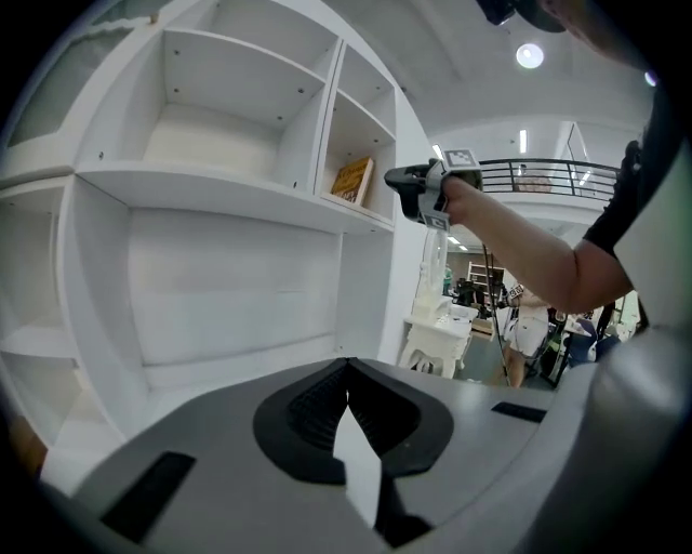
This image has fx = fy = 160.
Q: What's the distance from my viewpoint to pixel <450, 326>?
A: 1051 millimetres
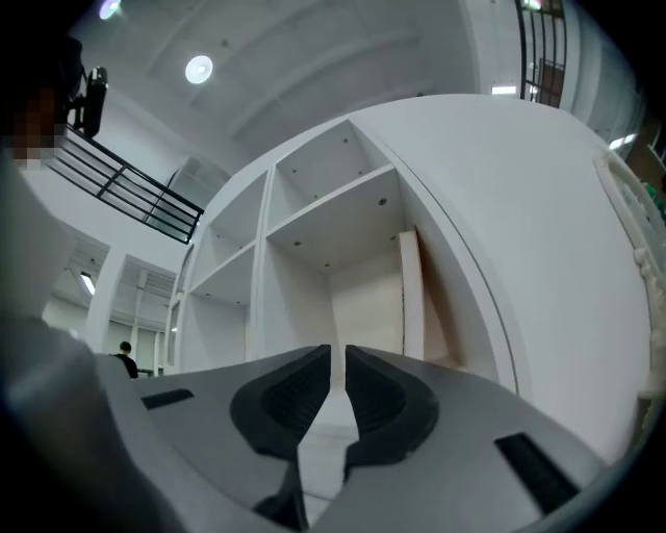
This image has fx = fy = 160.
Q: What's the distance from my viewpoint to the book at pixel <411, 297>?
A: 213 millimetres
